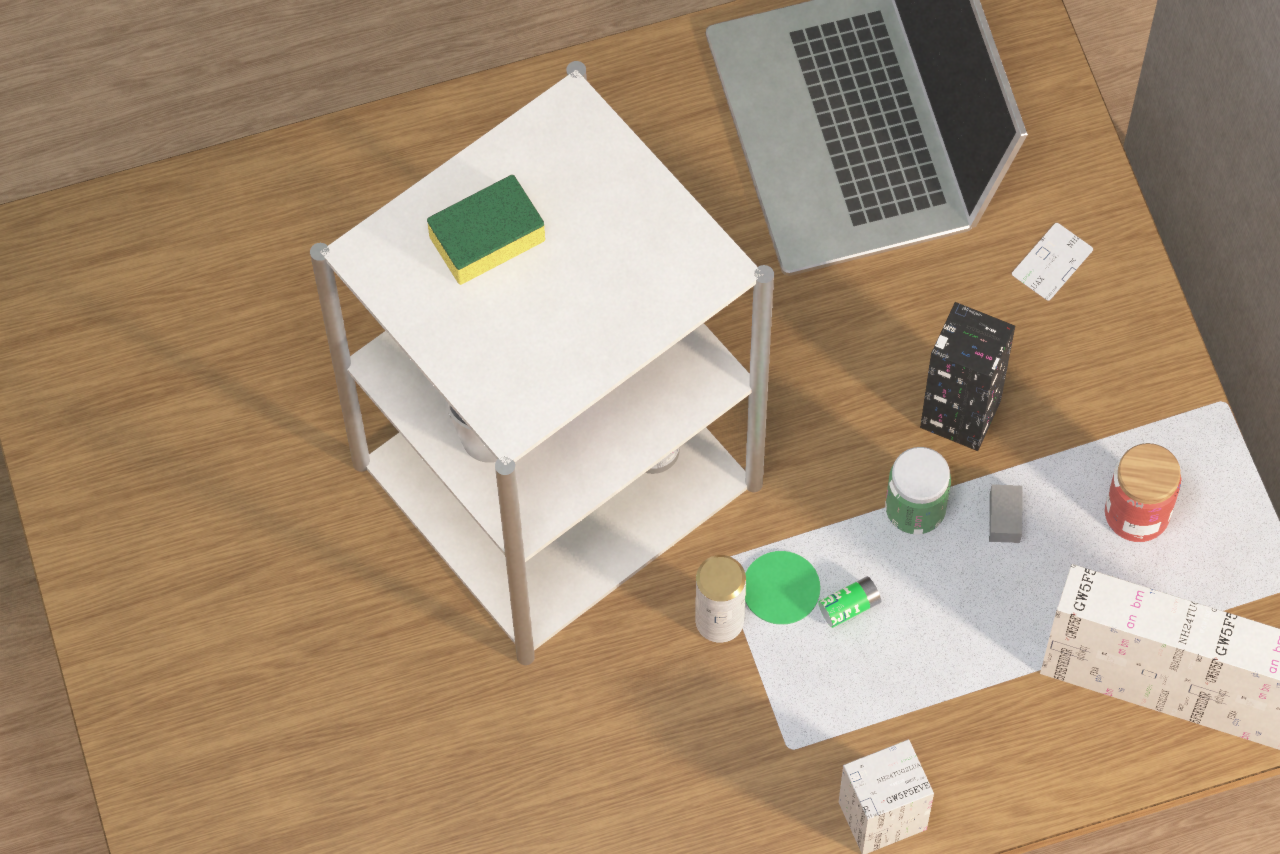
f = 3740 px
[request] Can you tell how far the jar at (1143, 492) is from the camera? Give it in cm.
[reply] 401 cm
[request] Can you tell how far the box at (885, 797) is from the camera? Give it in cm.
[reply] 387 cm
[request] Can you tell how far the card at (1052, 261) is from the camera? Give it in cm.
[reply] 426 cm
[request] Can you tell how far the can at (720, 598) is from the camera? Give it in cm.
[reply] 396 cm
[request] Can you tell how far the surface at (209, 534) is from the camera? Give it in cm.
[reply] 413 cm
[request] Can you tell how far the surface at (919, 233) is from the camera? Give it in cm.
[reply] 426 cm
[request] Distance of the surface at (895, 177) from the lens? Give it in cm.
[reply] 429 cm
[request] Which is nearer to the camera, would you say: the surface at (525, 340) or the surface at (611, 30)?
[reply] the surface at (525, 340)
